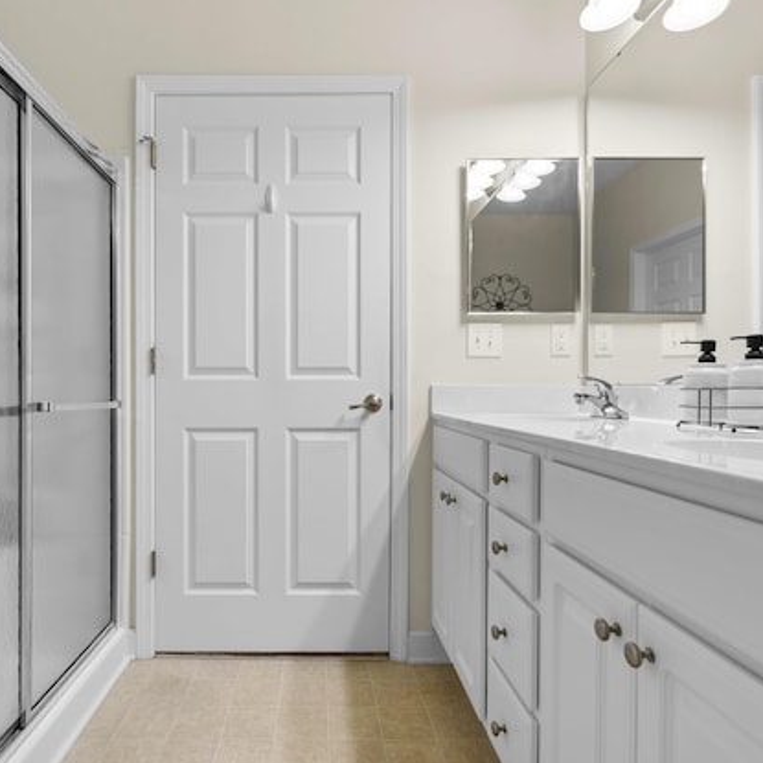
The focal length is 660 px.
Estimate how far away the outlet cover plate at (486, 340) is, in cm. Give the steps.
Edge pixels: (466, 340), (502, 340)
Actual size ~ 12.3 cm
Size in pixels = 502 - 466 = 36 px
Depth = focal length * actual size / size in pixels = 660 * 12.3 / 36 = 225.5 cm
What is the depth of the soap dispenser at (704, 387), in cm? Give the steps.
Edge pixels: (706, 339), (703, 425)
Actual size ~ 19.5 cm
Size in pixels = sqrt((706 - 703)**2 + (425 - 339)**2) = 86 px
Depth = focal length * actual size / size in pixels = 660 * 19.5 / 86 = 149.7 cm
